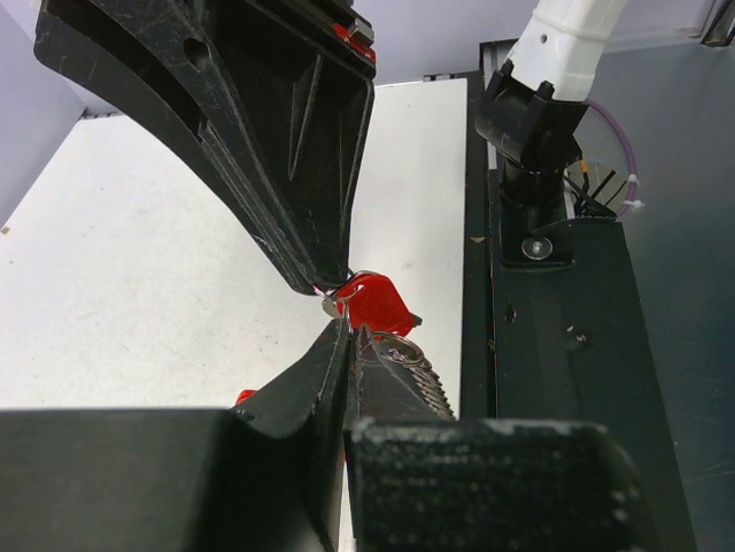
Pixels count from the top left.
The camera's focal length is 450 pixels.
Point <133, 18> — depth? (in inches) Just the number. 5.0
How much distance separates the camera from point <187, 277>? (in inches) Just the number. 22.2
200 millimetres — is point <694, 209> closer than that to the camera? no
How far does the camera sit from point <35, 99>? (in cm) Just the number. 77.2
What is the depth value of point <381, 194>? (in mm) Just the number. 572
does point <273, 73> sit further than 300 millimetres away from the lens no
